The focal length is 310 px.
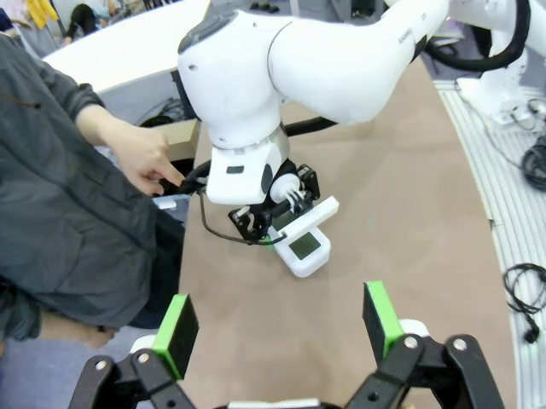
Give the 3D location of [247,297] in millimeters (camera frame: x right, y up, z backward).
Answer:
(-47, -151, -511)

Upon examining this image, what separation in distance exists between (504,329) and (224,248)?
536 mm

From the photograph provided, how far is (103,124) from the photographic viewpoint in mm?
468

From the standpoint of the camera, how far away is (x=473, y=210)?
525 millimetres

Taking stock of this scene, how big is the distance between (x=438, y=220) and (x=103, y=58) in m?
1.284

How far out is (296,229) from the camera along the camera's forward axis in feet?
1.102

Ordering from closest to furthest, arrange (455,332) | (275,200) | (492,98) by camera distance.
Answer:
(275,200) → (455,332) → (492,98)

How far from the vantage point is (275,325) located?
0.483 metres

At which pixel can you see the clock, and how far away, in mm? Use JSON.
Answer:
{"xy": [307, 245], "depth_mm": 463}

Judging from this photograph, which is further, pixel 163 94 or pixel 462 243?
pixel 163 94

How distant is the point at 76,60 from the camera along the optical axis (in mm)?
1085

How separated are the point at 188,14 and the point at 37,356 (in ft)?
6.841

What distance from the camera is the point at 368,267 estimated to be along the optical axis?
0.507 metres

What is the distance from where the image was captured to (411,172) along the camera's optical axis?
58.1cm

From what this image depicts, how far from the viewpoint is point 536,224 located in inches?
24.19

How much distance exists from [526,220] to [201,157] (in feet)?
2.741

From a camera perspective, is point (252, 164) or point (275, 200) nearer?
point (252, 164)

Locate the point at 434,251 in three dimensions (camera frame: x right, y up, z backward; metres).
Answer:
(0.284, -0.076, -0.502)
